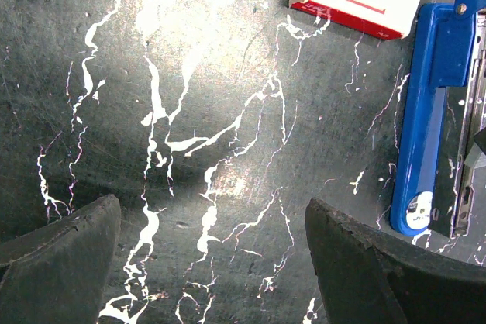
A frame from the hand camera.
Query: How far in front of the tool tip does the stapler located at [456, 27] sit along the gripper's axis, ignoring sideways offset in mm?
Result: 95
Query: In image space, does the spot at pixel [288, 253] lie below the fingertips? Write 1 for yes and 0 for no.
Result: 1
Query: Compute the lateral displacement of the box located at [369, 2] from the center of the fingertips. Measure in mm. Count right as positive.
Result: +80
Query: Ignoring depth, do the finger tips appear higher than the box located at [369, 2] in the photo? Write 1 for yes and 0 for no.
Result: 0
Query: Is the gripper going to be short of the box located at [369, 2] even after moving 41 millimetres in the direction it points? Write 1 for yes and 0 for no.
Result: 1
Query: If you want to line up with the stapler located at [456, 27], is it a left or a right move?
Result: right
